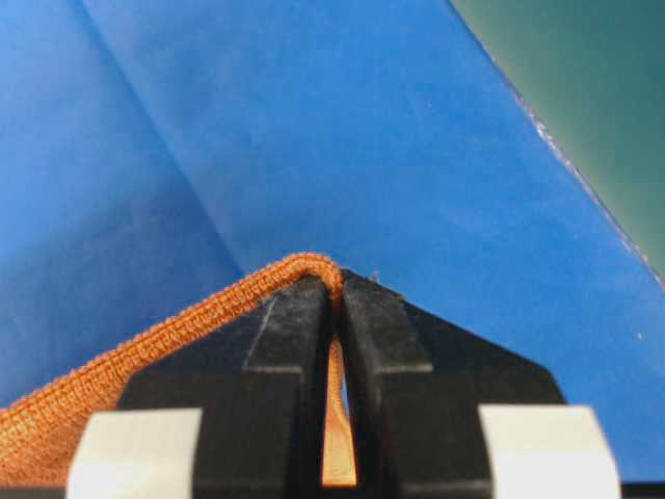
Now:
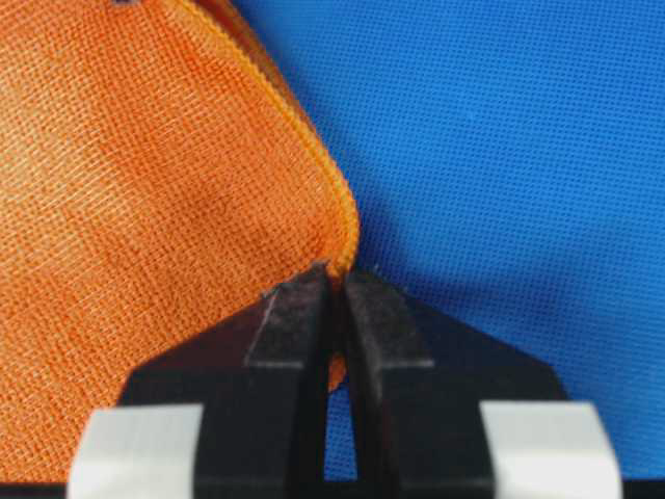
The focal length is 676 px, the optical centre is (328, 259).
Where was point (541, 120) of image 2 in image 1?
hidden
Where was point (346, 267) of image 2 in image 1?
moved
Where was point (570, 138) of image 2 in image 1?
hidden
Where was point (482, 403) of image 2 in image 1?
on the gripper
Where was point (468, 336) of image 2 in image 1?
on the gripper
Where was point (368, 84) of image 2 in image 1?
hidden
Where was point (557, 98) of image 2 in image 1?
hidden
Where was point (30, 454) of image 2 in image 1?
out of view
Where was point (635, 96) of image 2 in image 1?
hidden
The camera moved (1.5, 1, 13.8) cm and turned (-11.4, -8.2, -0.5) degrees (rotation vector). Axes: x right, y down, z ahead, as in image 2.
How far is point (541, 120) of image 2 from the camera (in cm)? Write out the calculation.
In image 1: hidden, so can't triangulate
Depth by eye ≈ 16.2 cm
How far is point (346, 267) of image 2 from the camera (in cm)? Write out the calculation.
In image 1: it moved, so can't triangulate
Depth by eye ≈ 14.1 cm
